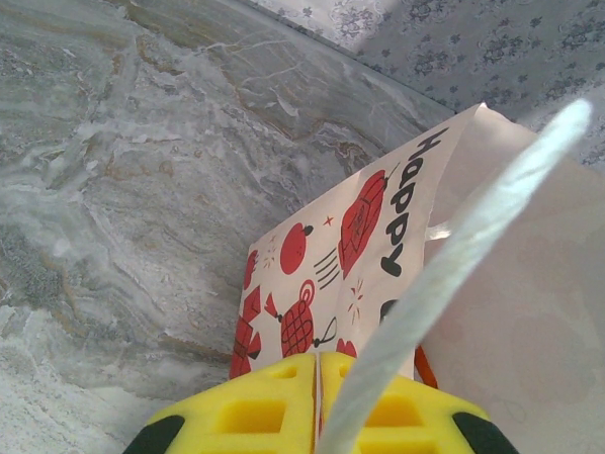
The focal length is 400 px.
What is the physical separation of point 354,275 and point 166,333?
0.210 metres

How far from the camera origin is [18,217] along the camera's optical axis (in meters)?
0.308

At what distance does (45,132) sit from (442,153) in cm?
33.1

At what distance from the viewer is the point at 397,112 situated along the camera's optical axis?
0.514 m

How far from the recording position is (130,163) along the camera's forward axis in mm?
355

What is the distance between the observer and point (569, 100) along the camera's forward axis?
21.16 inches

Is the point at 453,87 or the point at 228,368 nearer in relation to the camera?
the point at 228,368

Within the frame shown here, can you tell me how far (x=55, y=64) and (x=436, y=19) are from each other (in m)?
0.408

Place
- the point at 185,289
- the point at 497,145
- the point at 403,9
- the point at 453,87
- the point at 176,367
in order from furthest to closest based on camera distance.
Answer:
the point at 453,87, the point at 403,9, the point at 185,289, the point at 176,367, the point at 497,145

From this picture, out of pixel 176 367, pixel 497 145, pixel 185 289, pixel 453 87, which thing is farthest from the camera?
pixel 453 87

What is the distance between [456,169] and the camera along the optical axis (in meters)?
0.197

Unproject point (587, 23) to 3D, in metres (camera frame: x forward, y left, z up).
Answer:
(0.436, -0.322, 0.230)

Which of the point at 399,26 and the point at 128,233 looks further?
the point at 399,26

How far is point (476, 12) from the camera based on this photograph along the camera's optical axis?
446 mm

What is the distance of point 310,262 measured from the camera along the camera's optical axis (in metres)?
0.247

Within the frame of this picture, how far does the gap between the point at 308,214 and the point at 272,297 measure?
2.55 inches

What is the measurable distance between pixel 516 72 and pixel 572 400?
43.3 centimetres

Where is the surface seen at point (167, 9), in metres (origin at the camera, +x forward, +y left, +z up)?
(0.420, 0.144, 0.232)

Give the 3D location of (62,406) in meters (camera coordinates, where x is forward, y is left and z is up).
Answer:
(0.284, 0.171, -0.129)

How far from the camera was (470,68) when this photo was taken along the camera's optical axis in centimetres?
51.7

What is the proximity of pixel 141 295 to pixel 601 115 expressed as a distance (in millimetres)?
641

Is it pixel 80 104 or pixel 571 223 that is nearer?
pixel 571 223

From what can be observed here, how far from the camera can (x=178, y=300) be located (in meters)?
0.338
